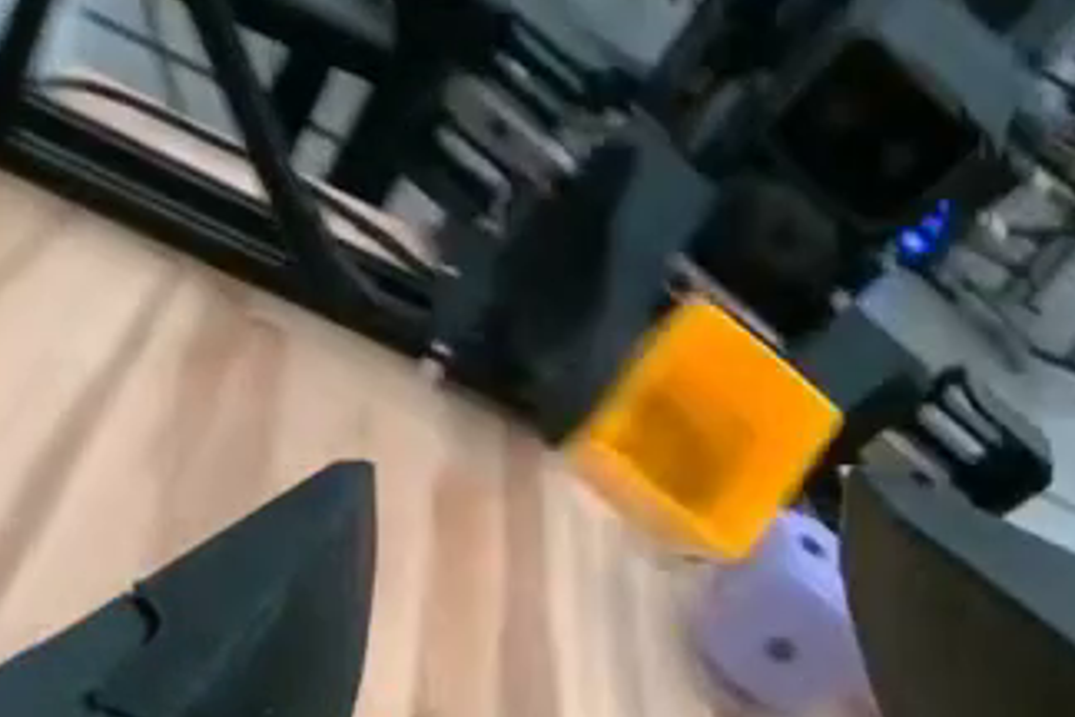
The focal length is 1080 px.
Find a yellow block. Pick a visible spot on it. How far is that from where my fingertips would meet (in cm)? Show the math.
Where the fingertips would meet: pixel (614, 508), depth ≈ 10.9 cm
Yellow block: pixel (705, 433), depth ≈ 18.0 cm
Ahead = object depth - fingertip depth = 18.0 - 10.9 = 7.1 cm
Right of the fingertips ≈ 2.2 cm
Down from the fingertips ≈ 0.0 cm
Distance = √(ahead² + right² + down²) = √(7.1² + 2.2² + 0.0²) = 7.4 cm
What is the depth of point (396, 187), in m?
1.141
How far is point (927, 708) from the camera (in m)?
0.088
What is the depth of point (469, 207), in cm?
28.9
